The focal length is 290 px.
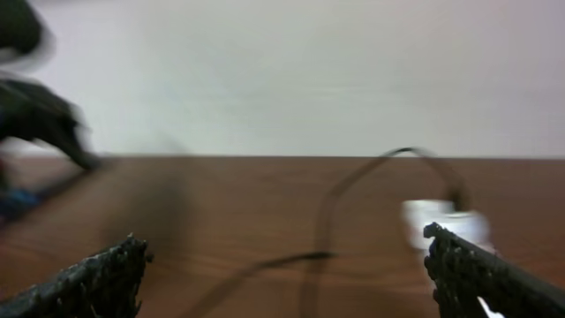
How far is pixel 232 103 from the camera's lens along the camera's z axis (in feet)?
1.992

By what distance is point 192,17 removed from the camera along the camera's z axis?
550 millimetres

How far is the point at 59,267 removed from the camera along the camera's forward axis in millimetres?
374

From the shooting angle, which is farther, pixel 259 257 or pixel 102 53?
pixel 102 53

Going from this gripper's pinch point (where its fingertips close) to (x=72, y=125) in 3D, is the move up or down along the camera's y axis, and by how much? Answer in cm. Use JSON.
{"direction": "up", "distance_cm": 6.6}

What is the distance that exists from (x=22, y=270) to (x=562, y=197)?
75.6cm

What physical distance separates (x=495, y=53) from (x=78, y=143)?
645 mm

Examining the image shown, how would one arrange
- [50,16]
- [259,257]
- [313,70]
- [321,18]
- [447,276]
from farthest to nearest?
[50,16] > [313,70] > [321,18] > [259,257] > [447,276]

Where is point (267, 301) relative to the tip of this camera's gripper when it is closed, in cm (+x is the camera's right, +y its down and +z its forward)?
(-1.3, 11.7, 20.6)

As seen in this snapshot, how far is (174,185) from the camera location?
54.5 centimetres

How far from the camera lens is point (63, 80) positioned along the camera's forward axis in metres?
0.650

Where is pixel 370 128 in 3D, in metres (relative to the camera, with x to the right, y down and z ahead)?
(0.185, -0.060, 0.587)

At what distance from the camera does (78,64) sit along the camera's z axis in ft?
2.056

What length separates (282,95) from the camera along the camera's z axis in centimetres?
58.4

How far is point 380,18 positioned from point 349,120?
194 millimetres

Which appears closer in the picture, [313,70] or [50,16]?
[313,70]

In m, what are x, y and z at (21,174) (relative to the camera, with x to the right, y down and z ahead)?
(-0.596, 0.038, 0.655)

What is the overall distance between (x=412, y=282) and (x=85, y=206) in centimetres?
53.1

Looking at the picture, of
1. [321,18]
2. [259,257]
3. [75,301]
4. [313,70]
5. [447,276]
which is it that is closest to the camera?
[75,301]

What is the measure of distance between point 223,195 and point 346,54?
34.5 centimetres

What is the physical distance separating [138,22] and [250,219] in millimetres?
458

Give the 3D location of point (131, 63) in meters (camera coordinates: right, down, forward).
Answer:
(-0.315, -0.202, 0.607)

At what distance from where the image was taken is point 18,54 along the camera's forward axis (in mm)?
301

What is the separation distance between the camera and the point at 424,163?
0.541 m

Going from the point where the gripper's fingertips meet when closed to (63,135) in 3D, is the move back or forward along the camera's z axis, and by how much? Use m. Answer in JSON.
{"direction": "forward", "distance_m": 0.156}

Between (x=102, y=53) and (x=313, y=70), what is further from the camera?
(x=102, y=53)

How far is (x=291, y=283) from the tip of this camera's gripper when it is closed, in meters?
0.248
